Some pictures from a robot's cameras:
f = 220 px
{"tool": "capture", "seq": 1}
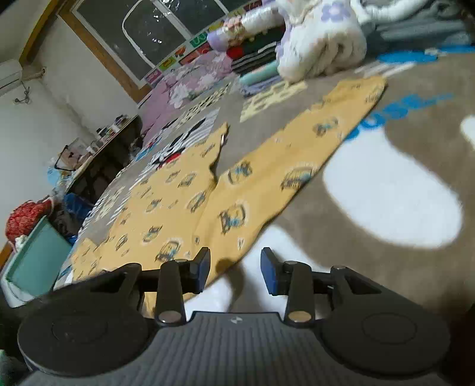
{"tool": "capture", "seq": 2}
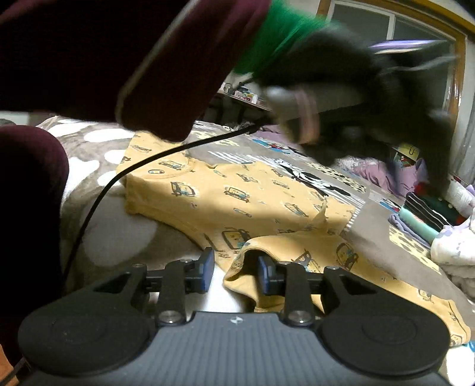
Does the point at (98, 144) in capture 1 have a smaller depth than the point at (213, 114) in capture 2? Yes
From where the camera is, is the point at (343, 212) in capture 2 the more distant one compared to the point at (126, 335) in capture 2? Yes
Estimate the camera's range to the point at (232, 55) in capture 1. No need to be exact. 432 mm
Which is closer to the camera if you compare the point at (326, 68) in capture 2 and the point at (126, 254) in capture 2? The point at (326, 68) in capture 2
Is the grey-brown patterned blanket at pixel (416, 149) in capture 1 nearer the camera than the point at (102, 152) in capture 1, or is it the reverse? The grey-brown patterned blanket at pixel (416, 149) in capture 1
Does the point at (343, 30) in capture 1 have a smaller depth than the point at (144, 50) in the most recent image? No
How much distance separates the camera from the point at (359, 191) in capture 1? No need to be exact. 137 mm
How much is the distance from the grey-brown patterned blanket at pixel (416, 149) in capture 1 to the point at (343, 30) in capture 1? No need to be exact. 222 mm
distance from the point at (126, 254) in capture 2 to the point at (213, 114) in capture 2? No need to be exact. 2305 mm
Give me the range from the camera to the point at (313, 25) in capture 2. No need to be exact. 86 mm
